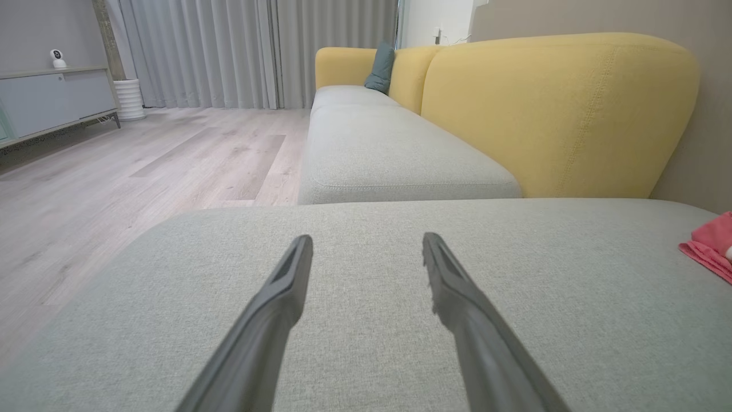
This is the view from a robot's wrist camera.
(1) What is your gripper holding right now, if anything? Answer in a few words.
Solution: Nothing, it's empty.
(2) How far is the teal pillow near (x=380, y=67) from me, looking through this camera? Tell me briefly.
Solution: 2.275 m, roughly.
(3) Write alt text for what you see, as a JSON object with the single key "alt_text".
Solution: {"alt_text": "A robot gripper's open fingers above a light grey sofa seat in a living room with a wooden floor and grey curtains."}
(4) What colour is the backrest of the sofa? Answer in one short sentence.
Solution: The sofa's backrest is yellow.
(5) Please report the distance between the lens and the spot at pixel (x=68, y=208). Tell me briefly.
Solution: Around 1.156 m.
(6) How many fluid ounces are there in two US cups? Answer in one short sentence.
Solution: There are 16 US fluid ounces in two US cups.
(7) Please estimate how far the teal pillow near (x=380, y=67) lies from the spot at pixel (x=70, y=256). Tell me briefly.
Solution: They're about 2.237 m apart.
